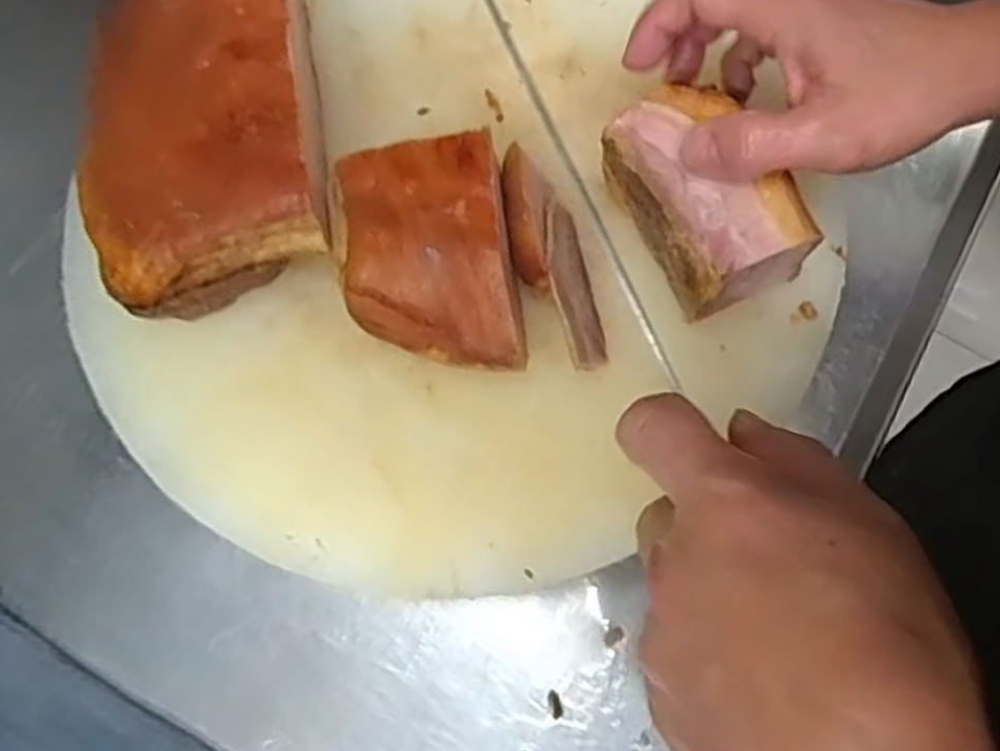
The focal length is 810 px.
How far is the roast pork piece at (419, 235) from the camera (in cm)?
35.0
